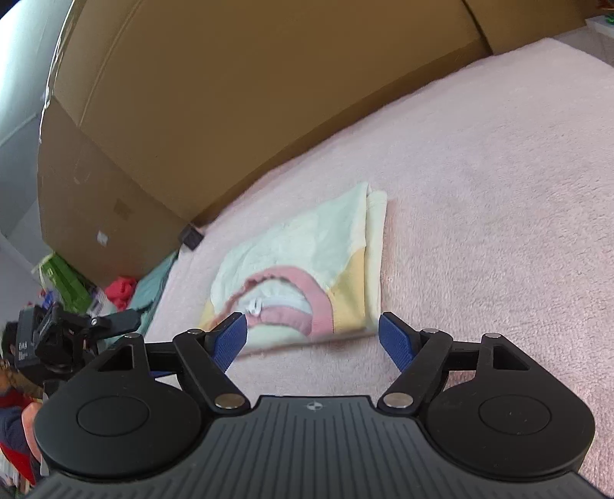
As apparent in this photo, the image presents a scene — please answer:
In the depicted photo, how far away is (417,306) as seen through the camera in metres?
0.166

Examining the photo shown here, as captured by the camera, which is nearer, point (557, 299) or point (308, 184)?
point (557, 299)

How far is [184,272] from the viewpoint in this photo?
52.6cm

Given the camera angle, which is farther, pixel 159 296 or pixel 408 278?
pixel 159 296

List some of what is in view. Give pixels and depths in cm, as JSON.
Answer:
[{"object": "pink blanket", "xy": [499, 192], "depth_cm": 16.6}]

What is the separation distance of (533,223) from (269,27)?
34.4 centimetres

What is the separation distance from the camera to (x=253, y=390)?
21.1cm

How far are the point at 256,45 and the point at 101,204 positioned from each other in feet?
1.991

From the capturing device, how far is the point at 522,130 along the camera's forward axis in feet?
0.574

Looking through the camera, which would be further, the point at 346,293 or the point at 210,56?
the point at 210,56

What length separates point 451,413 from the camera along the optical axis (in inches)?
1.97

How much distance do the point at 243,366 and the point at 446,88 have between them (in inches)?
15.15

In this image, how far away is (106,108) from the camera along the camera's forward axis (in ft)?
1.190

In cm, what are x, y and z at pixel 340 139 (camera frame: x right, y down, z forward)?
(3.7, -16.4, 37.9)

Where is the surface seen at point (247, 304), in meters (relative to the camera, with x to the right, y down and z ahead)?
(-0.060, 0.043, 0.248)

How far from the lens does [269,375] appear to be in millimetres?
211

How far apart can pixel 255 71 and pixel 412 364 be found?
1.259 ft

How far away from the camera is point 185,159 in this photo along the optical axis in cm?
45.9
